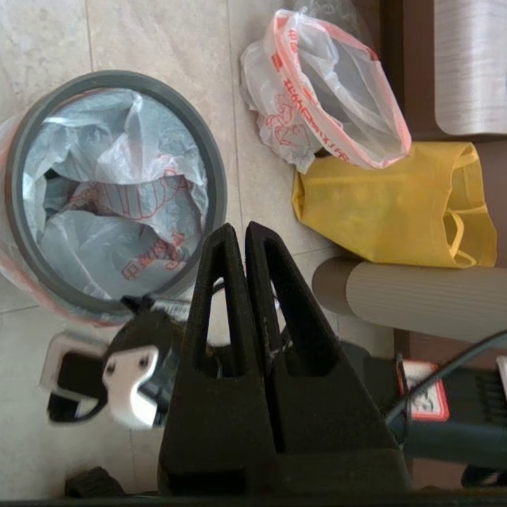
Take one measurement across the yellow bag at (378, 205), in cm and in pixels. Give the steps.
Actual size ≈ 37.3 cm
Edges: (293, 205), (485, 205)
Size in the image = 485 − 293 = 192 px
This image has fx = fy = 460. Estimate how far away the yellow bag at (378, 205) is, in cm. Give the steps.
Distance = focal length × actual size / size in the image = 460 × 37.3 / 192 = 89.4 cm
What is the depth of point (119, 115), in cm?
47.9
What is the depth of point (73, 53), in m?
0.739
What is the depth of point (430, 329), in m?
0.892
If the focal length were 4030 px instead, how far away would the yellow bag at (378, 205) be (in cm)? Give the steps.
Distance = focal length × actual size / size in the image = 4030 × 37.3 / 192 = 782.9 cm
